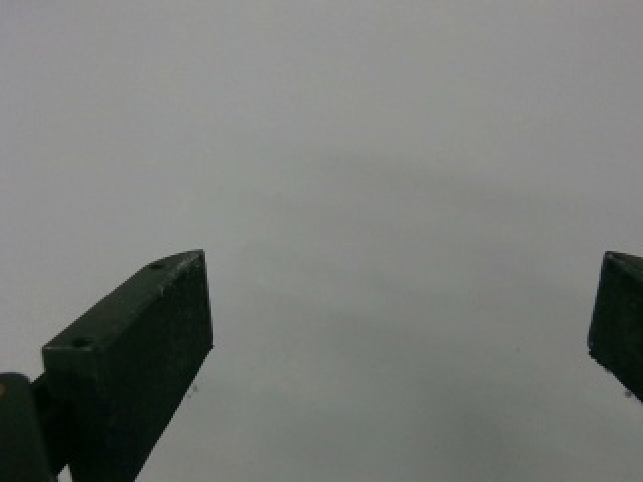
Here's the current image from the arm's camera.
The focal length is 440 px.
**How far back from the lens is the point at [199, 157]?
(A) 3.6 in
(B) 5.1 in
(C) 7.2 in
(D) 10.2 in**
(C) 7.2 in

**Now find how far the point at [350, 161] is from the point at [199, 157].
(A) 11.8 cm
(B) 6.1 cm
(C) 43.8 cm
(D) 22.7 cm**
(B) 6.1 cm

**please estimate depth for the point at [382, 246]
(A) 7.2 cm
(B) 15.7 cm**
(B) 15.7 cm

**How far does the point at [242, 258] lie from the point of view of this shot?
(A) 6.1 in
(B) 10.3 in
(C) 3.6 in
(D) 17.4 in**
(A) 6.1 in

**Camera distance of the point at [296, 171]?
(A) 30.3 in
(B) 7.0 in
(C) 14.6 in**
(B) 7.0 in

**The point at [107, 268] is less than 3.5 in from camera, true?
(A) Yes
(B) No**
(B) No

